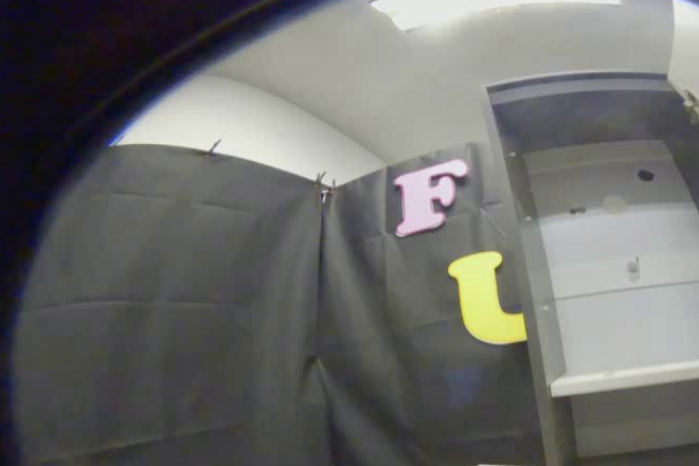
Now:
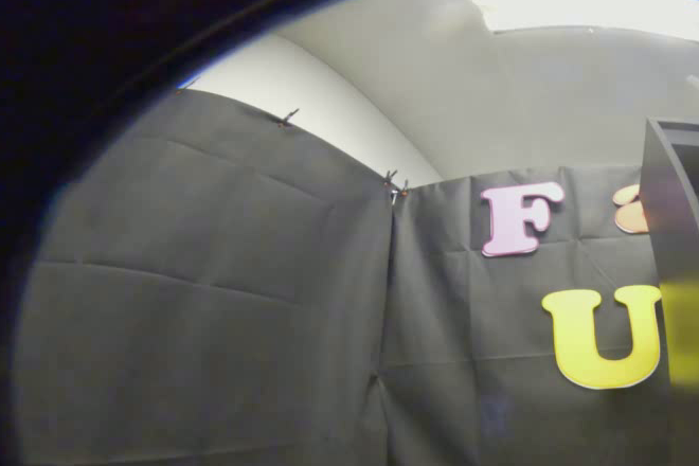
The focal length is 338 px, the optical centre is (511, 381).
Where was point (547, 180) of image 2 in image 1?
[452, 158]
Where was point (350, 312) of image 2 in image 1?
[285, 304]
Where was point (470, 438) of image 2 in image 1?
[399, 404]
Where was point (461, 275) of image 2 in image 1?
[378, 257]
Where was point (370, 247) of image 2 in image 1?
[301, 244]
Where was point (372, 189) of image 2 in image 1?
[302, 193]
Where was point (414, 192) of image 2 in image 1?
[340, 189]
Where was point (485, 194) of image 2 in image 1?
[398, 181]
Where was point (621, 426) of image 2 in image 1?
[531, 379]
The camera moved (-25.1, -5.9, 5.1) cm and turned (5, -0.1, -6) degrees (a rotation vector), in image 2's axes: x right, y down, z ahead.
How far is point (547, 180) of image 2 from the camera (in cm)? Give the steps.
Same point in image 1: (452, 158)
Lens distortion: too large to triangulate
Estimated depth ≈ 103.1 cm
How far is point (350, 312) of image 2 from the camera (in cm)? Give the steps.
Same point in image 1: (285, 304)
Lens distortion: too large to triangulate
Estimated depth ≈ 92.0 cm
